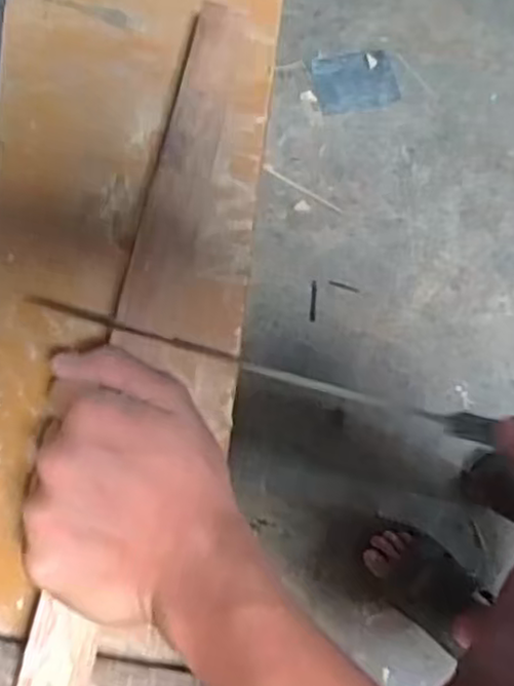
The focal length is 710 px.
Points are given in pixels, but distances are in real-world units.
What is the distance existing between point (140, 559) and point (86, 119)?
25.1 centimetres

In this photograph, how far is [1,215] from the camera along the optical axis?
0.385 metres

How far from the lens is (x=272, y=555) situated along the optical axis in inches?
44.04

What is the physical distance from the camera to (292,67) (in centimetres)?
136.2

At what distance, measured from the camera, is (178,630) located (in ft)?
0.955

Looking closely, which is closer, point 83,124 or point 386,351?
point 83,124

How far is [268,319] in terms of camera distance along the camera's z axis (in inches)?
47.48

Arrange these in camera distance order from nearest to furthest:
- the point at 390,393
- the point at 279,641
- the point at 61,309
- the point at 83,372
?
the point at 279,641
the point at 83,372
the point at 61,309
the point at 390,393

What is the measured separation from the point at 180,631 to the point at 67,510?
66 millimetres

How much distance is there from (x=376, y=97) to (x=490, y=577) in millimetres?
858

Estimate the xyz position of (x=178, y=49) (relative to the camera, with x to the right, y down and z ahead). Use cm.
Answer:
(-4.9, -18.0, 42.5)

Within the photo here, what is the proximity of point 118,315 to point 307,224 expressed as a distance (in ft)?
3.067

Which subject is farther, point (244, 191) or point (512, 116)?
point (512, 116)

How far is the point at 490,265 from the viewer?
4.209ft

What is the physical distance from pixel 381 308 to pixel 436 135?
14.36 inches

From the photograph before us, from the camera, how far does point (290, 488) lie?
115.5cm

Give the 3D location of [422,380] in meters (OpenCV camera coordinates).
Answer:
(0.274, 0.060, 1.228)

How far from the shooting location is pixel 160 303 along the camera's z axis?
1.239ft

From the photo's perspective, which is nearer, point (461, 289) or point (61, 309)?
point (61, 309)

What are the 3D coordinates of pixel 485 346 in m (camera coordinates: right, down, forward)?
(0.386, 0.003, 1.249)

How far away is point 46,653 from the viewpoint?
30.9 centimetres

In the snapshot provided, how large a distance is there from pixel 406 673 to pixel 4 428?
914mm

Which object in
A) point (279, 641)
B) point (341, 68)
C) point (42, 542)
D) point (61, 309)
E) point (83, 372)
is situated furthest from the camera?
point (341, 68)
